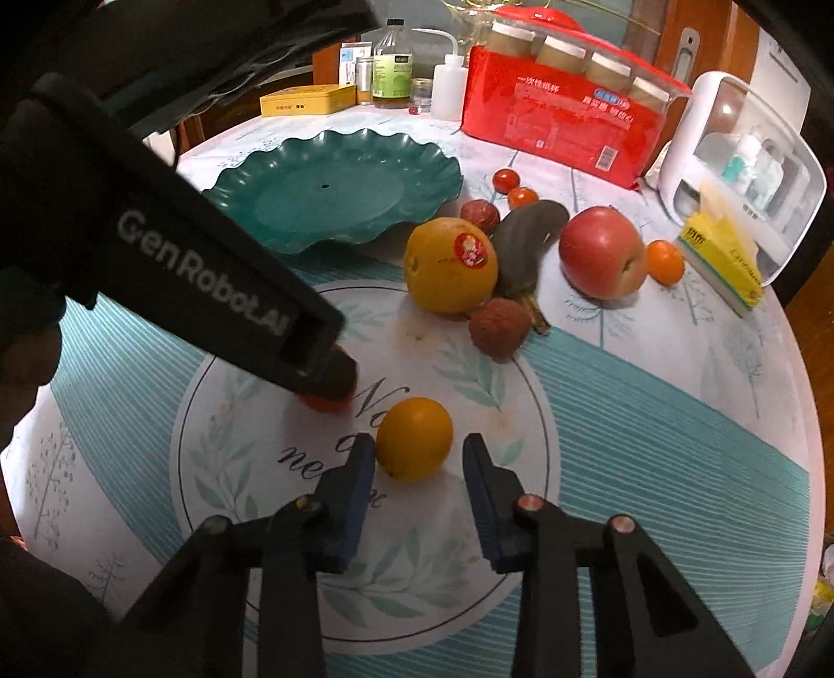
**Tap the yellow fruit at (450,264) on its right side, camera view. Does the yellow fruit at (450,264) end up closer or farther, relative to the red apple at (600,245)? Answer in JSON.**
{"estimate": "farther"}

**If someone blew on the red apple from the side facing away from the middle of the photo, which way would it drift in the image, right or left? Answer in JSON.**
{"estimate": "left"}

